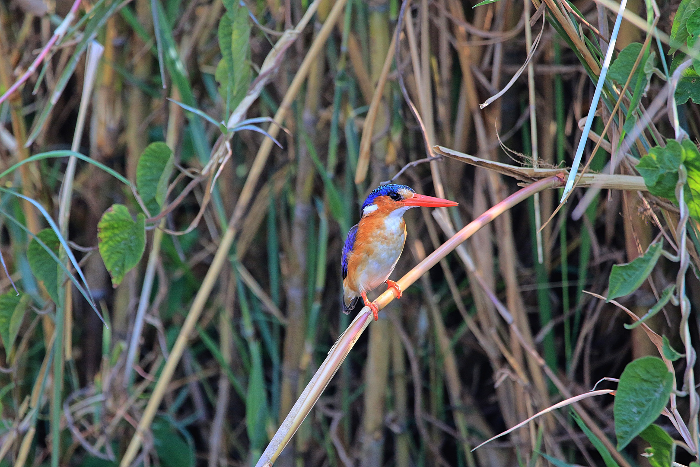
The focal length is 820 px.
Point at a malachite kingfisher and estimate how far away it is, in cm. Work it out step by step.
Location: (379, 242)
Edges: (344, 312), (407, 186)
Size in the image = √((407 - 344)² + (312 - 186)²) = 141 px
Actual size ≈ 8.9 cm
Distance = focal length · actual size / size in the image = 820 · 8.9 / 141 = 51.8 cm
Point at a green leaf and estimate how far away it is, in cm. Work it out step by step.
Location: (256, 400)
Edges: (256, 341), (257, 449)
Size in the image = √((257 - 256)² + (449 - 341)²) = 108 px
Actual size ≈ 7.4 cm
Distance = focal length · actual size / size in the image = 820 · 7.4 / 108 = 56.2 cm
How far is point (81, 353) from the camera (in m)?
0.65
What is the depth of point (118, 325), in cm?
61.9
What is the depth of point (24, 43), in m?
0.62
